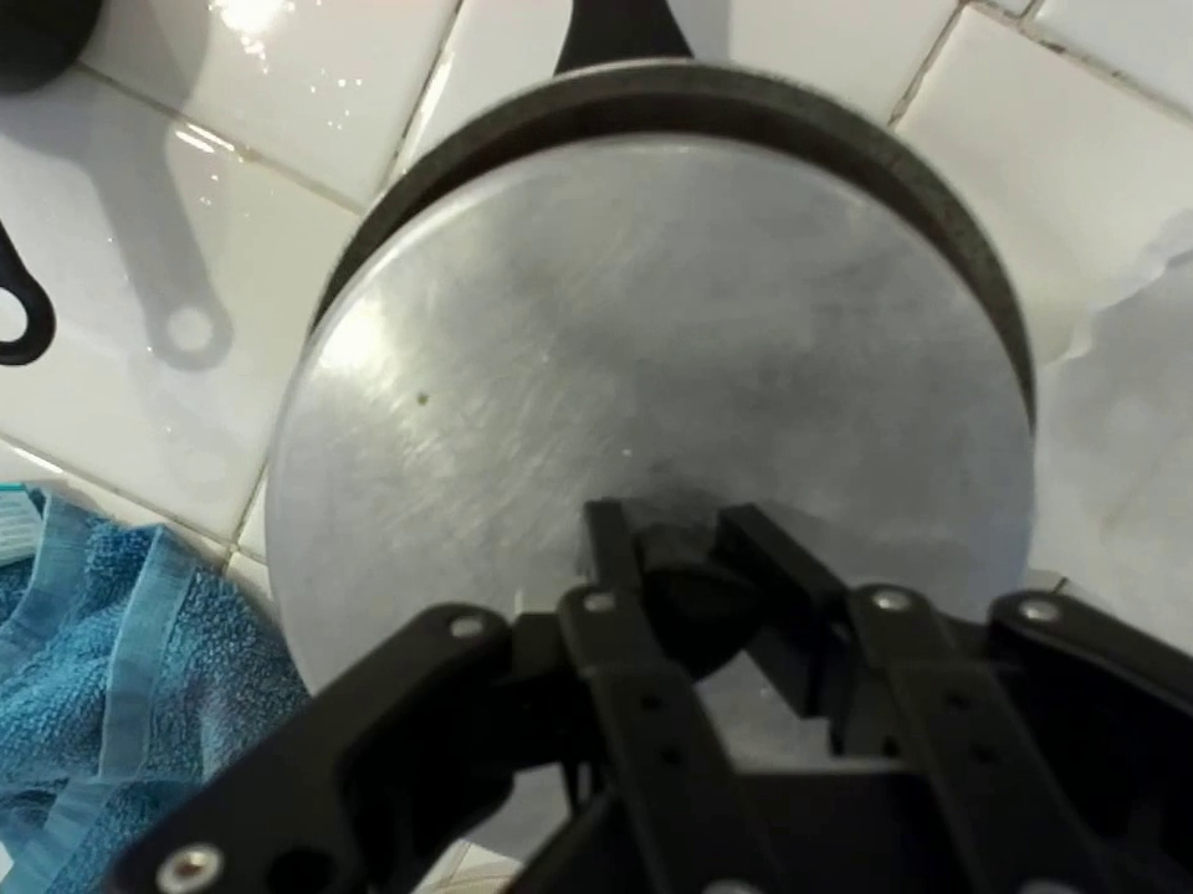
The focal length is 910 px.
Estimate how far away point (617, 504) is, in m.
0.163
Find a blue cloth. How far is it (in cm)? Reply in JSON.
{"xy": [18, 703], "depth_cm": 25.0}
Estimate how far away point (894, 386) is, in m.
0.158
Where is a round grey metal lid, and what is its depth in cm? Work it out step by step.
Location: (658, 327)
Edges: (277, 433), (1004, 354)
Span in pixels = √((1004 − 277)² + (433 − 354)²) = 731 px
Physical span ≈ 13.0 cm
Distance from the camera = focal length × physical span ÷ span in pixels = 910 × 13.0 ÷ 731 = 16.2 cm
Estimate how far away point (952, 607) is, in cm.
16.6
